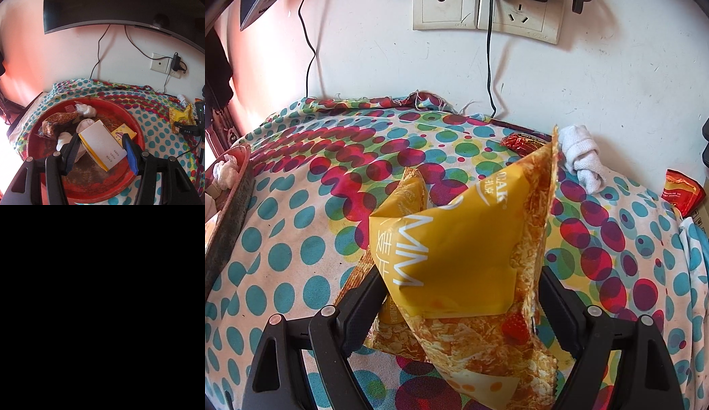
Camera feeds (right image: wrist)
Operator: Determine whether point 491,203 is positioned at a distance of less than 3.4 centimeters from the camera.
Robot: No
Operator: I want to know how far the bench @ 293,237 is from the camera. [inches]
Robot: It's roughly 5.5 inches from the lens.
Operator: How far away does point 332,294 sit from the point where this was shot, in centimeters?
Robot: Around 11.5 centimeters.
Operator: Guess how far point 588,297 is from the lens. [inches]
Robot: 4.6 inches, roughly.
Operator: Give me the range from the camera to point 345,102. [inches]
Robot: I'd say 11.5 inches.
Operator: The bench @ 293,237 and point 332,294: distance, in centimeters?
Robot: Just about 7.2 centimeters.
